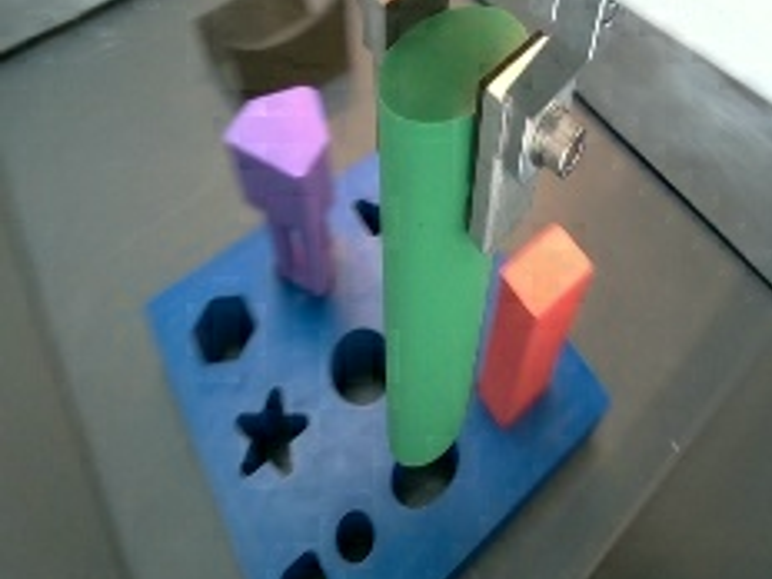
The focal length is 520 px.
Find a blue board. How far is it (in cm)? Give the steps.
Pixel: (331, 554)
Opposite edges: (183, 280), (471, 557)
Size in pixels = √((471 - 183)² + (557 - 280)²) = 400 px
Actual size ≈ 24.1 cm
Depth = focal length × actual size / size in pixels = 520 × 24.1 / 400 = 31.3 cm
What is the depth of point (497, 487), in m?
0.314
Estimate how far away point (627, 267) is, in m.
0.445
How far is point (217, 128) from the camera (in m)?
0.506
